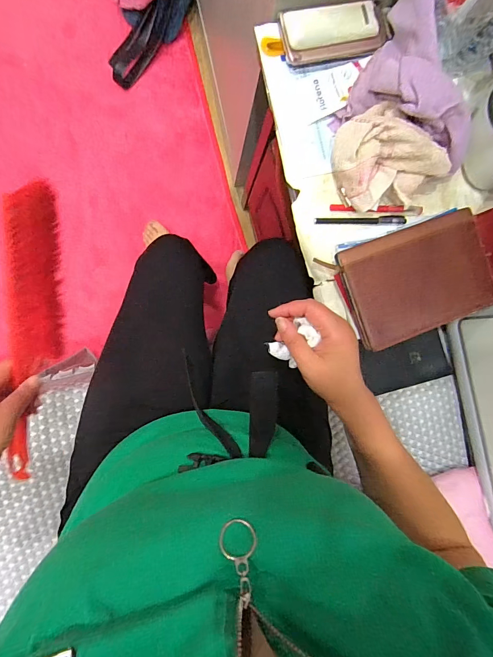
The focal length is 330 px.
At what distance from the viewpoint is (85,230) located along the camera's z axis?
0.989 metres

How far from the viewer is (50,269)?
39.2 cm

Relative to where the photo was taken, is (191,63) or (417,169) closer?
(417,169)

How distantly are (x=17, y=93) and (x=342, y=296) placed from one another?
1171mm

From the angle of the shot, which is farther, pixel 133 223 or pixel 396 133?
pixel 133 223

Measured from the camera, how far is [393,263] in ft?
1.518

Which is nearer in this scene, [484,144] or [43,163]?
[484,144]

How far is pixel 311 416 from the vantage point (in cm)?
50.6

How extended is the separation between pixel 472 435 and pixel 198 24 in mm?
1330

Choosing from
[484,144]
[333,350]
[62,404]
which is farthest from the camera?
[62,404]

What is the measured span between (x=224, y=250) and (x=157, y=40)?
2.147 ft

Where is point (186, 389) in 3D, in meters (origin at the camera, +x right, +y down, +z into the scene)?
(-0.091, 0.094, 0.509)

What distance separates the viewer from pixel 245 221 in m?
1.073

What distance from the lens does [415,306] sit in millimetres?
469

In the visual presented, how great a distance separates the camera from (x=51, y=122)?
3.276ft

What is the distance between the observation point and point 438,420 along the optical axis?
2.028ft

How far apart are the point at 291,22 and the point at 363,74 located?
0.119 meters

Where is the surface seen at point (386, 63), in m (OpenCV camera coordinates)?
(0.184, -0.348, 0.435)

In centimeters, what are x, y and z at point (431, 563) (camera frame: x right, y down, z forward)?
(12.2, 15.5, 21.7)

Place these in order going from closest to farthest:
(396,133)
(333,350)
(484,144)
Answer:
(333,350) → (396,133) → (484,144)

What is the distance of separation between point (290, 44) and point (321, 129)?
0.113 metres

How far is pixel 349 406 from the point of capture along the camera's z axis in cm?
35.0

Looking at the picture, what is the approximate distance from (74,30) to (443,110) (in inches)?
45.61
